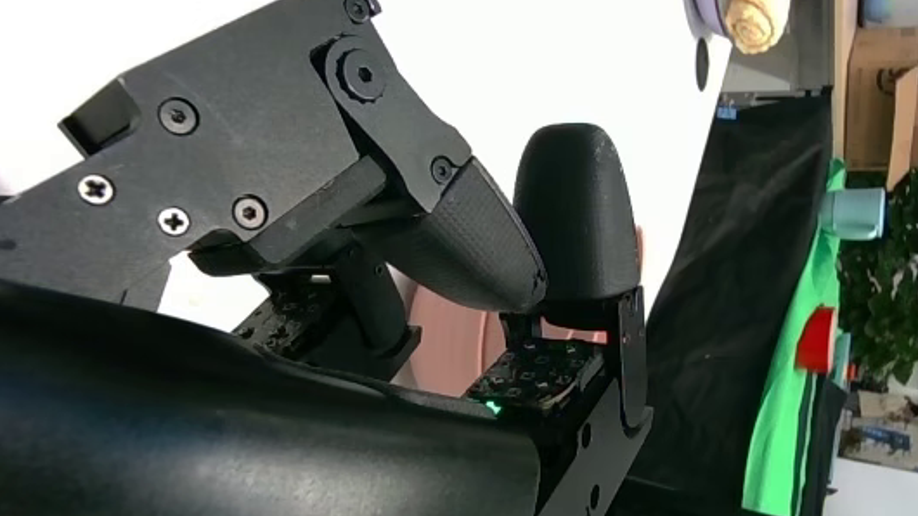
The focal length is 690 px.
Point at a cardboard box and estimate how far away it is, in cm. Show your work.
Position in the image: (905, 70)
Edges: (906, 171), (914, 27)
Apparent size = sqrt((914 - 906)^2 + (171 - 27)^2) = 144 px
Physical size ≈ 34.0 cm
Depth = focal length * physical size / apparent size = 690 * 34.0 / 144 = 162.9 cm
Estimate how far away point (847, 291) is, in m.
2.953
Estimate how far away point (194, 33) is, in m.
0.213
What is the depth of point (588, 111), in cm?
50.3
